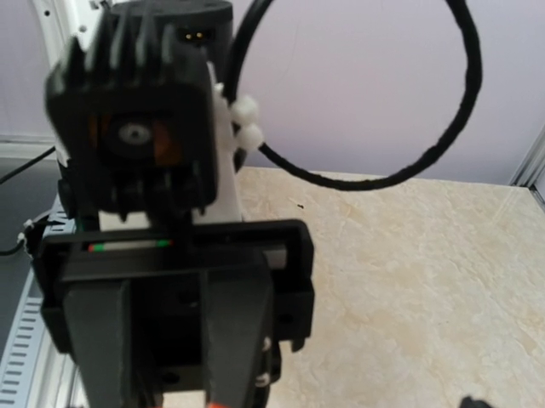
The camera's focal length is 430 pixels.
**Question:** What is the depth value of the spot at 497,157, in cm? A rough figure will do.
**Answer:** 81 cm.

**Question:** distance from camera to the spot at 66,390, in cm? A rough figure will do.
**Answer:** 40 cm.

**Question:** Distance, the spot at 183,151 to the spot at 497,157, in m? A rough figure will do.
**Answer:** 0.86 m.

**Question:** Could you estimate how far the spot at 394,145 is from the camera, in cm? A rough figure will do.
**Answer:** 77 cm.

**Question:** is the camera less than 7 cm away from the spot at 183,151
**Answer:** No.

